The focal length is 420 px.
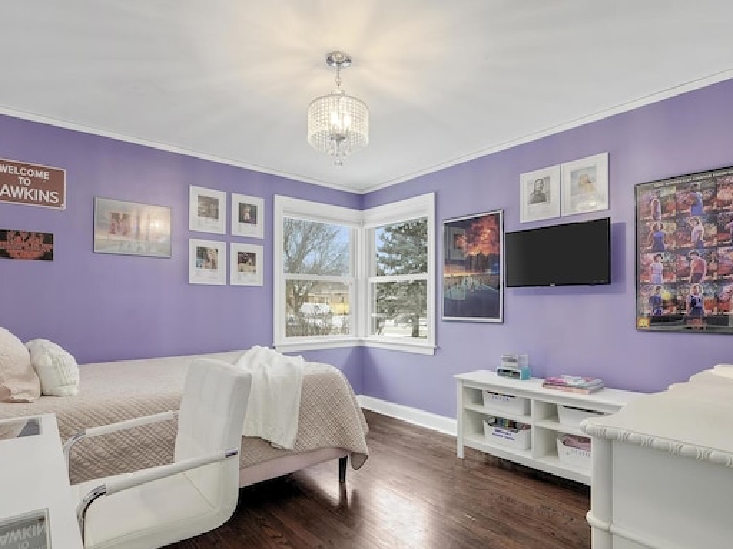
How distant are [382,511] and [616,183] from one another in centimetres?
263

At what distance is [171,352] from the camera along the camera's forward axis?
349cm

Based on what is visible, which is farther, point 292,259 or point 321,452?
point 292,259

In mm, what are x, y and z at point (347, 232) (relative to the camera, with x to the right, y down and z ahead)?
(-233, -480, 4936)

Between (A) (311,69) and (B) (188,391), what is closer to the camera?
(B) (188,391)

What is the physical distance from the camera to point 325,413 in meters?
2.59

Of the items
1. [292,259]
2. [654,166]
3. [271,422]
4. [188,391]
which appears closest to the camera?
[188,391]

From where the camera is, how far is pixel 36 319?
289cm

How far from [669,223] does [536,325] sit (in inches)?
43.4

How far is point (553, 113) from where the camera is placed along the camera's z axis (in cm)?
307

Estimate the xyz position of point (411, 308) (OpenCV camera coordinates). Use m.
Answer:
(0.47, 0.37, 4.45)

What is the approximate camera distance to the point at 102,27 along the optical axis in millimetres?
2044

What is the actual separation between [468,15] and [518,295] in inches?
84.0

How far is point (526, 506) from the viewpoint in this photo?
8.04 feet

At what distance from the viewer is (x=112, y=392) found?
2.15 metres

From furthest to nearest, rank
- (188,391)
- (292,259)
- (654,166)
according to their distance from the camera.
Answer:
(292,259) → (654,166) → (188,391)

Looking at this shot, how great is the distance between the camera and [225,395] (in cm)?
143

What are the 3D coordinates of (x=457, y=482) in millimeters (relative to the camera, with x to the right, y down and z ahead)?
(607, 1404, 2772)

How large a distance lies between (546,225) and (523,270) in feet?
1.28

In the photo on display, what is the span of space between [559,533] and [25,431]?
2.47m

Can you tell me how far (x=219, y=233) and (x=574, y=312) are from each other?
9.96ft

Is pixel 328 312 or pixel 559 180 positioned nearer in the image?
pixel 559 180

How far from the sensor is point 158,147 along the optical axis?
11.6ft
